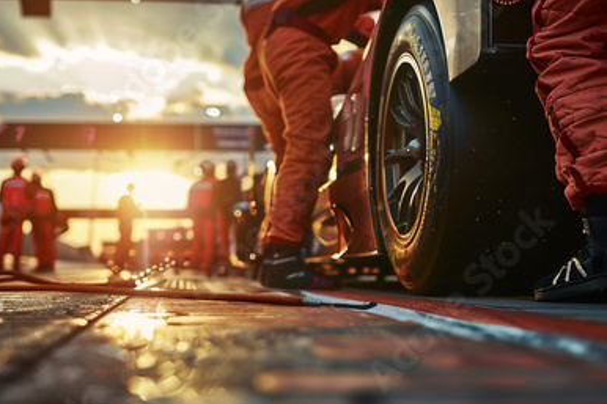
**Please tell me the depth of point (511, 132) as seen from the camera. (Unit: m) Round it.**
Approx. 2.9 metres

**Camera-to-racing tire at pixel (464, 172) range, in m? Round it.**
Approx. 2.9 metres

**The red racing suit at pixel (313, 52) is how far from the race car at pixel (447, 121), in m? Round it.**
Approx. 1.2 metres

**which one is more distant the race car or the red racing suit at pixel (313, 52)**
The red racing suit

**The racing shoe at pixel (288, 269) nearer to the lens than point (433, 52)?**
No

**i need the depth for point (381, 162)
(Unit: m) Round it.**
Approx. 3.3 metres

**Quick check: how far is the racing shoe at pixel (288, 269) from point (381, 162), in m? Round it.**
Approx. 0.7 metres

